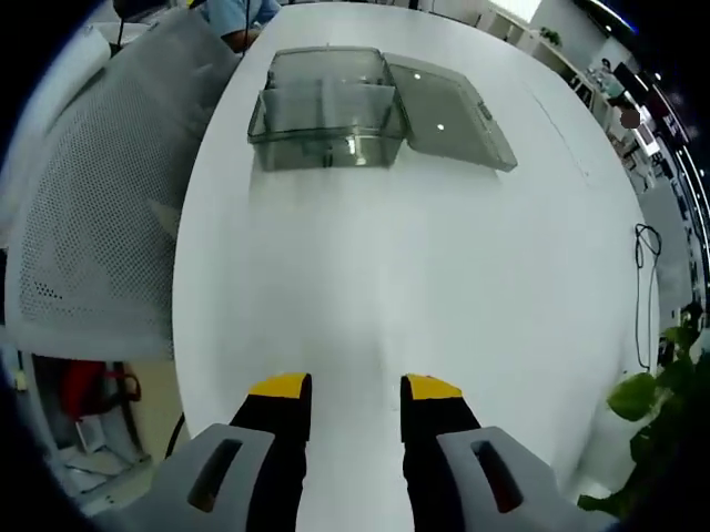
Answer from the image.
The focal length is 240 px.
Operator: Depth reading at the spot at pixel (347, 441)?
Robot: approx. 0.138 meters
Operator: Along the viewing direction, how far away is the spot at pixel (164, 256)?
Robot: approx. 0.153 meters
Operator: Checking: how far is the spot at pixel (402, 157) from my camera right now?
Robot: approx. 0.193 meters
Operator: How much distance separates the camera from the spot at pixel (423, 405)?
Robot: approx. 0.074 meters
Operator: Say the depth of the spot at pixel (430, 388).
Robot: approx. 0.085 meters
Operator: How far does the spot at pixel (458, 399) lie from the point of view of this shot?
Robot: approx. 0.073 meters
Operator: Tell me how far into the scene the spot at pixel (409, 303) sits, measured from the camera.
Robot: approx. 0.164 meters
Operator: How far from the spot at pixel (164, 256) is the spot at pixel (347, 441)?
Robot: approx. 0.210 meters
